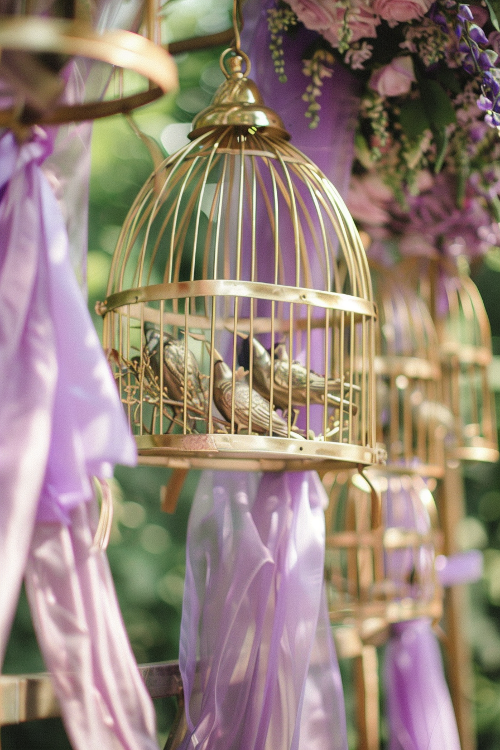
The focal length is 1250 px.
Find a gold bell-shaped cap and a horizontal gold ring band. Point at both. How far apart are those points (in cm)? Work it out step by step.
Gold bell-shaped cap: pixel (238, 102), depth: about 103.0 cm
Horizontal gold ring band: pixel (241, 292), depth: about 94.0 cm
Difference across the image: about 16.4 cm
Depth difference = 103.0 - 94.0 = 9.0 cm
Distance = sqrt(difference across the image^2 + depth difference^2) = sqrt(16.4^2 + 9.0^2) = 18.7 cm
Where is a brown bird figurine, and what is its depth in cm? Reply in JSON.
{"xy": [295, 379], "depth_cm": 99.5}
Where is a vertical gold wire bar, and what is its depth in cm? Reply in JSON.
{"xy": [253, 300], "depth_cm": 97.3}
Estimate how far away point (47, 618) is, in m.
0.894
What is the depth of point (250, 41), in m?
1.169
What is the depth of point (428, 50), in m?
1.138
